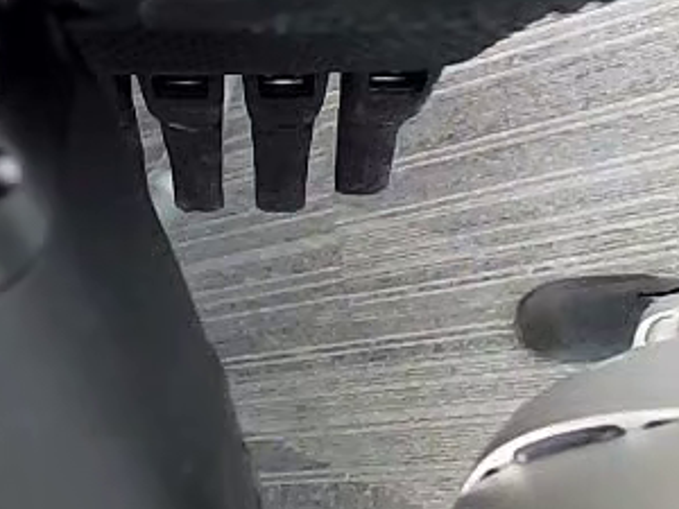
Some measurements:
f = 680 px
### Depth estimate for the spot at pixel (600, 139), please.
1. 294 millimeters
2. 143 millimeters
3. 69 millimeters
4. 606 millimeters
4. 606 millimeters

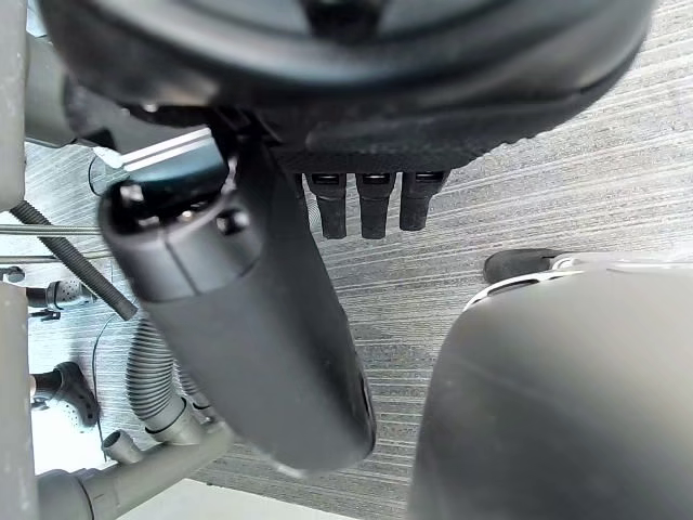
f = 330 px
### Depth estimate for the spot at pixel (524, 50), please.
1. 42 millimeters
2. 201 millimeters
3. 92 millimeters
1. 42 millimeters

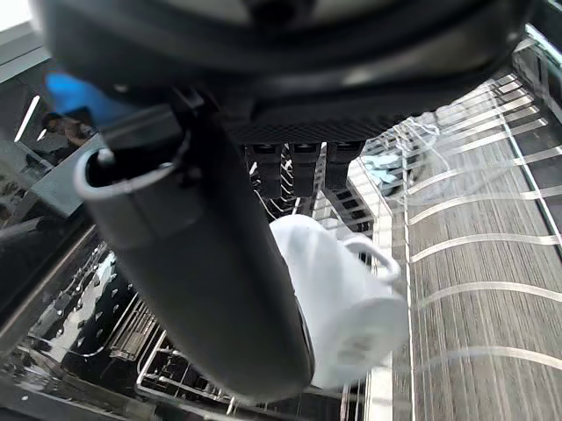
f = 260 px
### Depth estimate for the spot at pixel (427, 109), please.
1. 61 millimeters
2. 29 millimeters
1. 61 millimeters

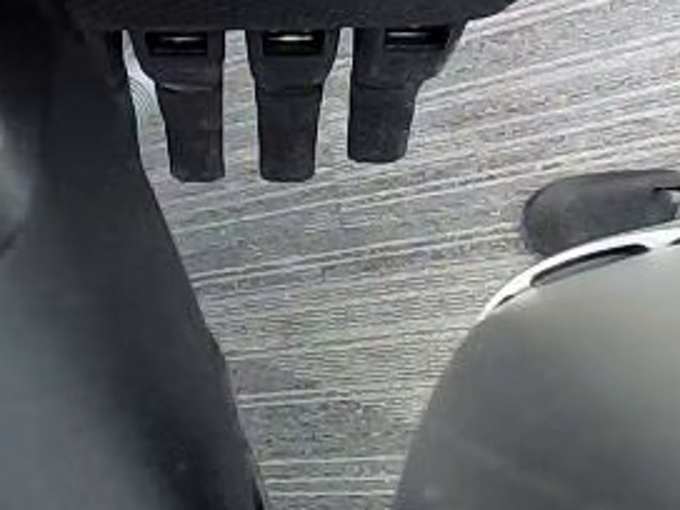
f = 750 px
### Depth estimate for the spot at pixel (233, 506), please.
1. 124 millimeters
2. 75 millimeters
2. 75 millimeters

